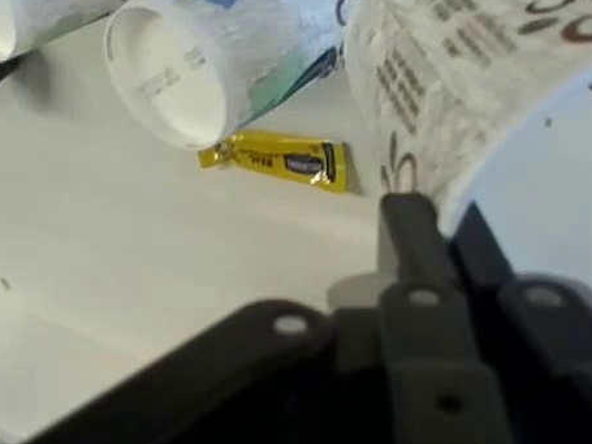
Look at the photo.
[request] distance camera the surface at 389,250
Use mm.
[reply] 153
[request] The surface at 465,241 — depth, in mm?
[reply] 150
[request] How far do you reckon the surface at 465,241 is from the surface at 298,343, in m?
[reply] 0.043
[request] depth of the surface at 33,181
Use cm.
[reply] 77.2
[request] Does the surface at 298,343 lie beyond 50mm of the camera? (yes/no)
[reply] Yes
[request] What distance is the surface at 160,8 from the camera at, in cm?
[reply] 33.5
